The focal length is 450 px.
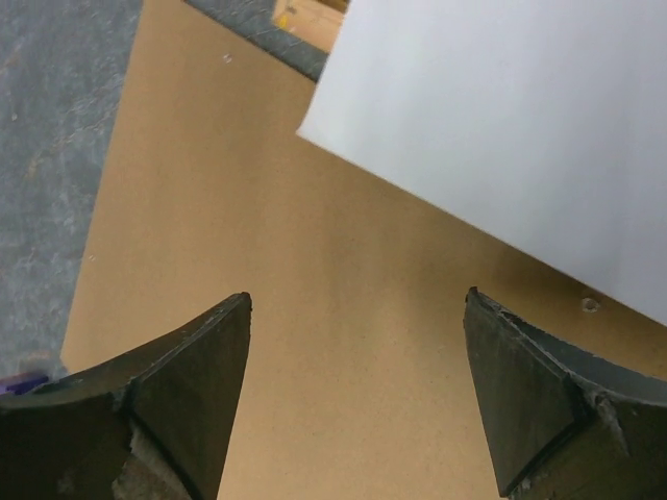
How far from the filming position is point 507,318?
11.3cm

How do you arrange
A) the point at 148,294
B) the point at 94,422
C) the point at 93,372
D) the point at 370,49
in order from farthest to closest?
the point at 148,294
the point at 370,49
the point at 93,372
the point at 94,422

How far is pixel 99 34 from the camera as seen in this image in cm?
32.1

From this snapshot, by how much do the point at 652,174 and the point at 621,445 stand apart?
0.289ft

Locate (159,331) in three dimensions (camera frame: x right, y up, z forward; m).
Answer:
(-0.111, -0.053, 0.295)

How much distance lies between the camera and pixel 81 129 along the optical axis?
1.141ft

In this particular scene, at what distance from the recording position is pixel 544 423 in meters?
0.08

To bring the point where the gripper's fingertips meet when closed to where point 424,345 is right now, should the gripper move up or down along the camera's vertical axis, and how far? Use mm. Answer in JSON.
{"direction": "down", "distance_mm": 20}

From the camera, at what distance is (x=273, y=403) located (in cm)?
23.4

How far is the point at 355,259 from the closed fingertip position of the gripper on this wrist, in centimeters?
4.6

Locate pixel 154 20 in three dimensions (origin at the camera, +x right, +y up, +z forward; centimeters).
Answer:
(-10.6, 13.7, 27.4)

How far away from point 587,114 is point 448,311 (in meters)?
0.08

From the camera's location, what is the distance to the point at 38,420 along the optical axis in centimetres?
5.3

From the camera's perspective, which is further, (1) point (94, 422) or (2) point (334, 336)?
(2) point (334, 336)

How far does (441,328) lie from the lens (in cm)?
17.0

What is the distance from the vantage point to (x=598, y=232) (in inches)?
4.88

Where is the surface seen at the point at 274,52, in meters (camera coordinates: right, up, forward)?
(-0.028, 0.095, 0.218)

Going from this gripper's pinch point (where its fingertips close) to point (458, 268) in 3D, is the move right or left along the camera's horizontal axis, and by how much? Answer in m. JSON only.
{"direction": "right", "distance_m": 0.038}

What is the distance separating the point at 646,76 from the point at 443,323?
0.10 m

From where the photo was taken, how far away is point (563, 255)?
131 mm

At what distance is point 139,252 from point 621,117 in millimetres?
279

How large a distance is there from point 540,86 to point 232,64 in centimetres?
15.9

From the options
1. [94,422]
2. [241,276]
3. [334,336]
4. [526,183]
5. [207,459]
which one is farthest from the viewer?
[241,276]

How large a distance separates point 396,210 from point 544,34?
0.08m

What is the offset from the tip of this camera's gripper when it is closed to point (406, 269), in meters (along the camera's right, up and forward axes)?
(0.022, 0.010, 0.029)

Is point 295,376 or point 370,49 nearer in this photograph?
point 370,49
